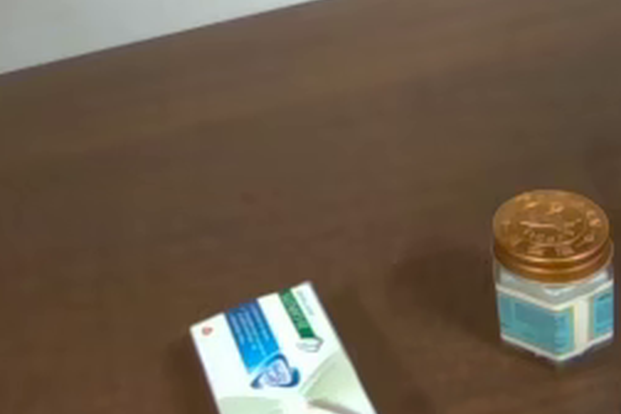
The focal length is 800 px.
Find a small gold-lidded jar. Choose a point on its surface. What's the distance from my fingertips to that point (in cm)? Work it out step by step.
Where the fingertips would meet: at (233, 402), depth ≈ 9.5 cm
Small gold-lidded jar: at (548, 225), depth ≈ 27.7 cm
Forward = object depth − fingertip depth = 27.7 − 9.5 = 18.2 cm
Right of the fingertips ≈ 10.8 cm
Down from the fingertips ≈ 0.3 cm
Distance = √(forward² + right² + down²) = √(18.2² + 10.8² + 0.3²) = 21.2 cm
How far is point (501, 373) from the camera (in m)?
0.294
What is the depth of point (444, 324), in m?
0.322
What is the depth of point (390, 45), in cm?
53.5
